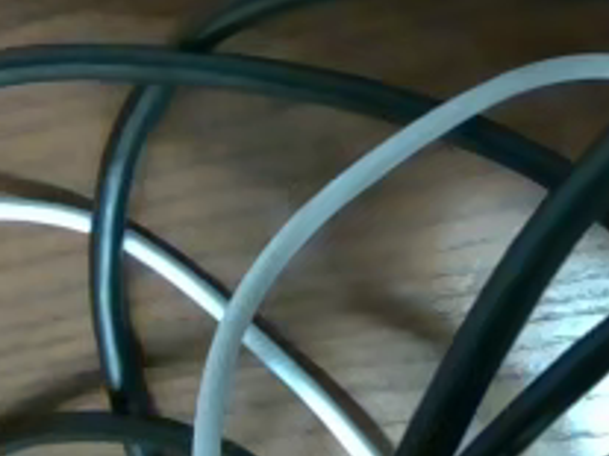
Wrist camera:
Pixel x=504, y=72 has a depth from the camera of 11.8 cm.
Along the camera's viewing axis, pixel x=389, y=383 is 14.0 cm out.
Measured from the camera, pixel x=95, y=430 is 15.3 cm away.
